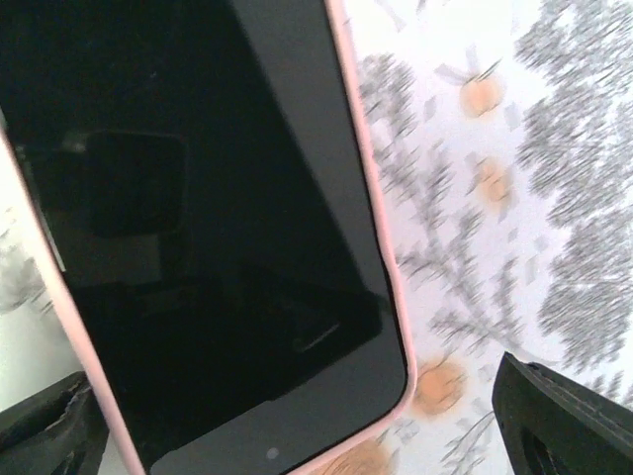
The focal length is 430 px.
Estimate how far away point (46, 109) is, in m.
0.085
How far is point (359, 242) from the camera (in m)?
0.119
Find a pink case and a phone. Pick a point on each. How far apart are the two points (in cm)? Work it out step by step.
Pink case: pixel (35, 237), depth: about 8.8 cm
Phone: pixel (177, 113), depth: about 9.5 cm
Difference across the image: about 3.9 cm
Depth difference = 9.5 - 8.8 = 0.7 cm
Total distance = sqrt(difference across the image^2 + depth difference^2) = sqrt(3.9^2 + 0.7^2) = 4.0 cm
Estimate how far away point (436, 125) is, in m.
0.124
